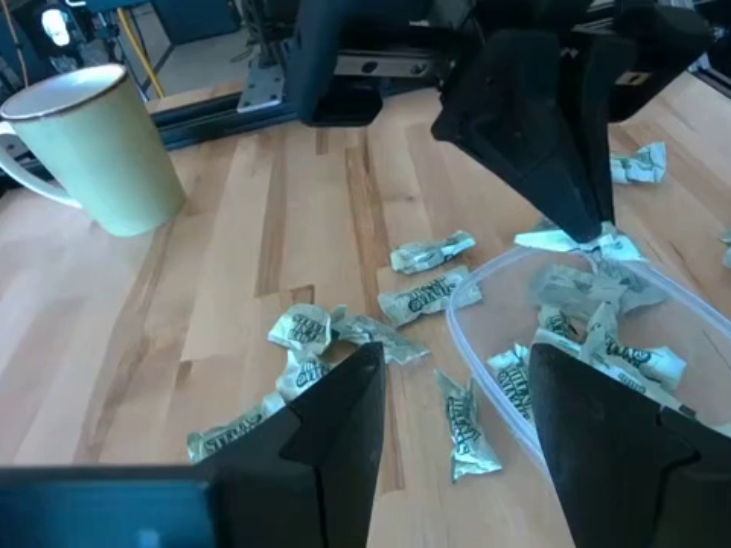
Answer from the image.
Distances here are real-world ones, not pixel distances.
Q: Measure the point at (422, 160) to the point at (108, 174), straight line.
A: 251 mm
Q: Please estimate how far the point at (258, 501) lies from the point at (635, 364).
A: 221 mm
Q: How far is the point at (78, 57) from where the picture was taken?
A: It's roughly 3436 mm from the lens.
Q: Which one is more distant from the lens: the point at (462, 410) or the point at (258, 501)?
A: It's the point at (462, 410).
Q: distance camera the point at (422, 160)
A: 424 mm from the camera.
Q: Distance of the point at (635, 364) from the lens?
A: The point at (635, 364) sits about 216 mm away.
